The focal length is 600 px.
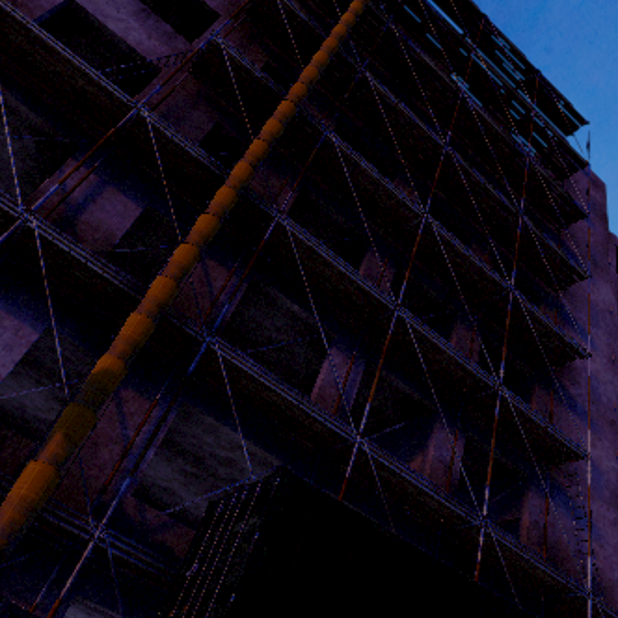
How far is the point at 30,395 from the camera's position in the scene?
55.6 feet

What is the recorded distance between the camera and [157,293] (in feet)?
35.6

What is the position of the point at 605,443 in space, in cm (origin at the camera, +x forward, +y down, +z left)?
(2185, 501, -1119)

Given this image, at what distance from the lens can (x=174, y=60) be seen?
1724cm

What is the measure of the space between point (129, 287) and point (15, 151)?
272 inches

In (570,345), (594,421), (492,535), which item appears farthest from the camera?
(594,421)

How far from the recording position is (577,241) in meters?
27.5

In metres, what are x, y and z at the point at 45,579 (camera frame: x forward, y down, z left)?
(10.70, 4.51, 4.37)

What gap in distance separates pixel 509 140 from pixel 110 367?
782 inches

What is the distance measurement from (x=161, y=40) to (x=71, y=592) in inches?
560

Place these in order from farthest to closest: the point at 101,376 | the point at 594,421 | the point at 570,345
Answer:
the point at 594,421 > the point at 570,345 > the point at 101,376

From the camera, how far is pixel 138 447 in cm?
1239

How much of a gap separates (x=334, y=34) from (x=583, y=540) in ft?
56.1

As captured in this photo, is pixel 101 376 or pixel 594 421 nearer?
pixel 101 376

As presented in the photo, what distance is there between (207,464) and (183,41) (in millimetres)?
12311

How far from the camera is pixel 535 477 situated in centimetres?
1880

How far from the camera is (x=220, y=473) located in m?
16.9

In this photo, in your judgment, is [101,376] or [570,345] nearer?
[101,376]

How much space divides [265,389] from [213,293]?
3081 mm

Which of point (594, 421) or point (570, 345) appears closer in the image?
point (570, 345)

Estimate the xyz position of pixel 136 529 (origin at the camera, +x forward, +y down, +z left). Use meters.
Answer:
(11.78, 4.11, 3.18)

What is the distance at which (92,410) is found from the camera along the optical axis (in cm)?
907

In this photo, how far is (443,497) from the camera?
14.1 metres
